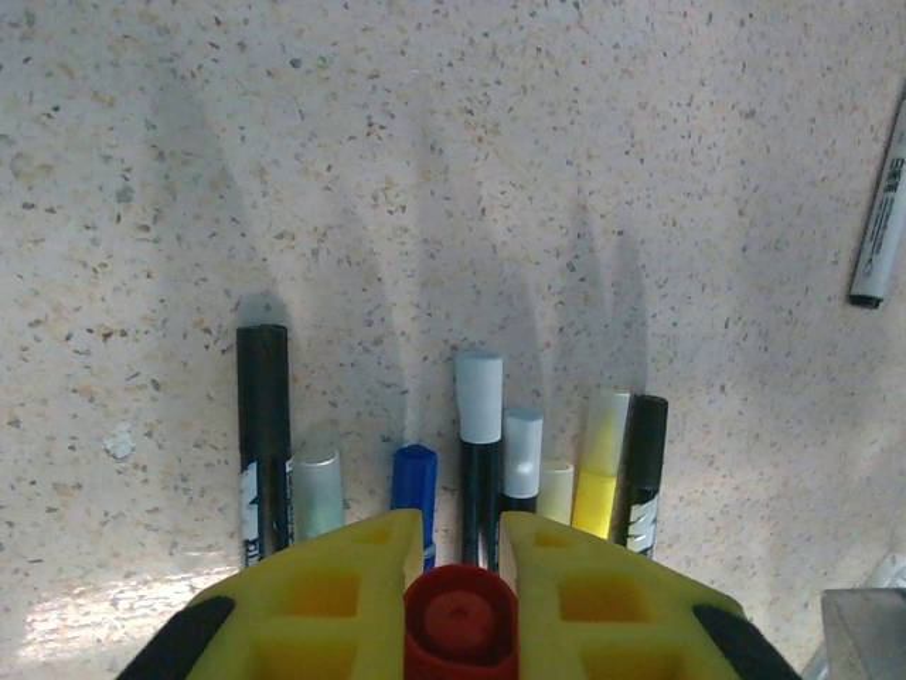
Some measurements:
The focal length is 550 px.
Prompt: Quick question, how long is the black pen cap at pixel (646, 431)?
Response: Best guess, 1.5 inches.

Prompt: Jaw opening for the black pen cap at pixel (646, 431)?
Response: 0.6 inches or so.

Prompt: Which would the camera see as farther away: the black pen cap at pixel (646, 431) or the red cap at pixel (460, 608)?
Response: It would be the black pen cap.

